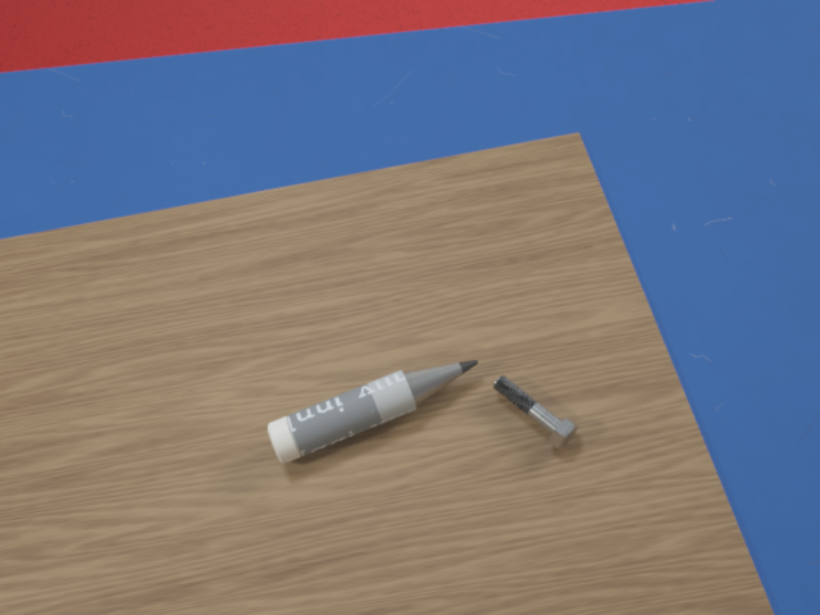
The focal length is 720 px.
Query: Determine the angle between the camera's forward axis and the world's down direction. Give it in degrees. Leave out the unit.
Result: 33
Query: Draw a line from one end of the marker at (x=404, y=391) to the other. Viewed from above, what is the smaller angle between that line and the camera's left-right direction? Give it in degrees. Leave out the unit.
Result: 22
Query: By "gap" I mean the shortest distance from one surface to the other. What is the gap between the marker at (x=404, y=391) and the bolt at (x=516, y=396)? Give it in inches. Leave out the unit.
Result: 0.5
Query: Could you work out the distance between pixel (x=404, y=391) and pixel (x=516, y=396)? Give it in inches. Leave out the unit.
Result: 2.0
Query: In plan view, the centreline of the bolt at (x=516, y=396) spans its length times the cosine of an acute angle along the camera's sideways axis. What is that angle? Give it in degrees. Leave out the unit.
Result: 45
